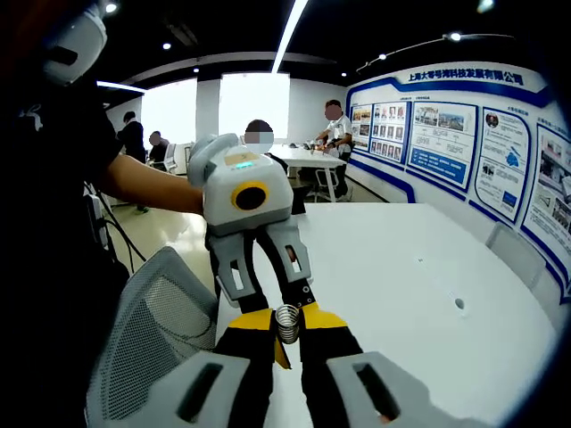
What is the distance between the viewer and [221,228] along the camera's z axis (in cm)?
15.3

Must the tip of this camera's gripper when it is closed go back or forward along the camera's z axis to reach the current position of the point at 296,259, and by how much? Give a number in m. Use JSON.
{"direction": "forward", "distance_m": 0.038}

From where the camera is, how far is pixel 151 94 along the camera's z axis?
311.0 centimetres

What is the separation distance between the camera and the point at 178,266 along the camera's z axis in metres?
0.30

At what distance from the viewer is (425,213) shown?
2.860 ft

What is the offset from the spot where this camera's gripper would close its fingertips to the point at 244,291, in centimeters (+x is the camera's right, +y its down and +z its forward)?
(-3.9, -0.5, 1.6)

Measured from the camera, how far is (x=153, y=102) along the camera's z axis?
322.4 centimetres

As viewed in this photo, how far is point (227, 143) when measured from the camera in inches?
5.83

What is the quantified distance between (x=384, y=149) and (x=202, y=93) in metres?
4.32

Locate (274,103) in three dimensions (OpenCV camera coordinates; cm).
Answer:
(-35.2, -283.7, 393.3)

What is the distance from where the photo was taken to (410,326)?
0.29 m

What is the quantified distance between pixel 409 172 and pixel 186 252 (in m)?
3.21

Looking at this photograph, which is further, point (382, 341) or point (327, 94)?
point (327, 94)

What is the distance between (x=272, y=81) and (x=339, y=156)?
291.8cm

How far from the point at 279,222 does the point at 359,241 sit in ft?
1.64

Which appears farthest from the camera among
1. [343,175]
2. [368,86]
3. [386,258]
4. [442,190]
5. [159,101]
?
[159,101]

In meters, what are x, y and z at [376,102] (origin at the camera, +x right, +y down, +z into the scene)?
(1.733, -2.337, 2.871)

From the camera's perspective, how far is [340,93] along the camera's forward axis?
3.95 m

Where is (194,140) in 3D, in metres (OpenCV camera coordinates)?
(-2.382, -2.020, 3.997)

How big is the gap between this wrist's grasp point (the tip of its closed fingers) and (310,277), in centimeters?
3.4

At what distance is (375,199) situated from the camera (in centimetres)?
332.9

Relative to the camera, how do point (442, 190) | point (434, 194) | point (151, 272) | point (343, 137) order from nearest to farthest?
point (151, 272)
point (442, 190)
point (434, 194)
point (343, 137)

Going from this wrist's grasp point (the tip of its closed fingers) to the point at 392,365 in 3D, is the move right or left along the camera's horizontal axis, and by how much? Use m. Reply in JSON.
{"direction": "right", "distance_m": 0.032}

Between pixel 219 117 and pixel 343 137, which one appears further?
pixel 219 117

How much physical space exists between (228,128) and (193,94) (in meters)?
1.39

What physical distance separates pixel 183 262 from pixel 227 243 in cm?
21.9
